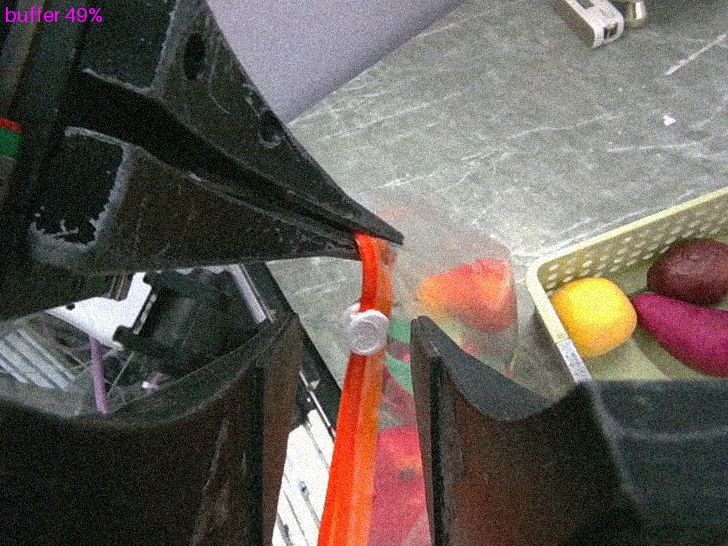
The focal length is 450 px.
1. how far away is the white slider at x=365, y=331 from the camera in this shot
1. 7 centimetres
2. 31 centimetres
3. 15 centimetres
3
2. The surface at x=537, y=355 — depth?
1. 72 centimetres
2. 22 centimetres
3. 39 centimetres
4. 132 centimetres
3
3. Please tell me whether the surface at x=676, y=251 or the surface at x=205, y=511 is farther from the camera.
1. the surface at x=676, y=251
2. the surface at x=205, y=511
1
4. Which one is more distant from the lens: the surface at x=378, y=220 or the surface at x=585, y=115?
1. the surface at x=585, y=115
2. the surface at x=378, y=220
1
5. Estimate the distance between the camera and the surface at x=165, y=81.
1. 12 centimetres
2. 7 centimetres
2
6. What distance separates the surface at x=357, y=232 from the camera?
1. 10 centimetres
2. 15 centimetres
2
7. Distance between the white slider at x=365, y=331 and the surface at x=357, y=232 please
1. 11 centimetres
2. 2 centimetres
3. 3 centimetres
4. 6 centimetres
3
